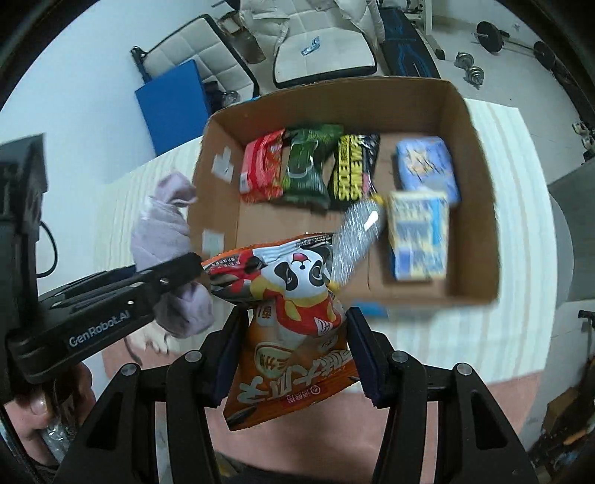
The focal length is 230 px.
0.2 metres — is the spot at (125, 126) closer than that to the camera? no
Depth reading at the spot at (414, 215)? The depth is 0.199 metres.
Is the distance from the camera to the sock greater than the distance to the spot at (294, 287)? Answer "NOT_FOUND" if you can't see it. yes
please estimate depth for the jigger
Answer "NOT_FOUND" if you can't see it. NOT_FOUND
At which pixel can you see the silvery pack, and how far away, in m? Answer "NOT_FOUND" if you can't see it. (353, 238), 0.245 metres
